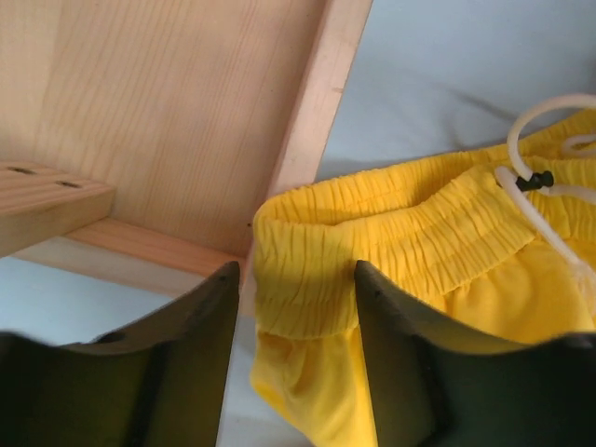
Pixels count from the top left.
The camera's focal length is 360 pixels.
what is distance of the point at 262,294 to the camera 0.146 m.
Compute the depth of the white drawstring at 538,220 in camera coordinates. 0.169 m.
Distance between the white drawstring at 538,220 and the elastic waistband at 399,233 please 0.065 m.
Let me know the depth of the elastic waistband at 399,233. 0.172 m.
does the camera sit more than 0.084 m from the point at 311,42 Yes.
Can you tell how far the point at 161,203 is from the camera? 0.200 m.
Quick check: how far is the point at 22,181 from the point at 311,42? 0.151 m.
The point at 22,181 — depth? 0.152 m.
